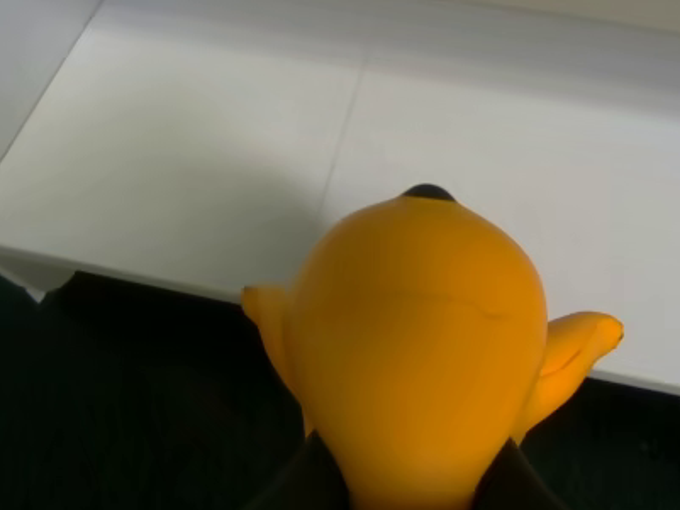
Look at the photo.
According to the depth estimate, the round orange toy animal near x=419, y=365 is 3 in from the camera.
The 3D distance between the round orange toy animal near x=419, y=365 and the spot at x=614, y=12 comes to 11 in.
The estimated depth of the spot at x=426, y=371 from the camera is 3 in.
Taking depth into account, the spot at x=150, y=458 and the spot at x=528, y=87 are 11 in apart.
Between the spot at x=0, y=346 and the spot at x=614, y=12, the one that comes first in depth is the spot at x=614, y=12.
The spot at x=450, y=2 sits 12 in from the camera.
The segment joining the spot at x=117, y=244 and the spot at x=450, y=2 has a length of 9 in.
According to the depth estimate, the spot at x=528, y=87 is 11 in from the camera.
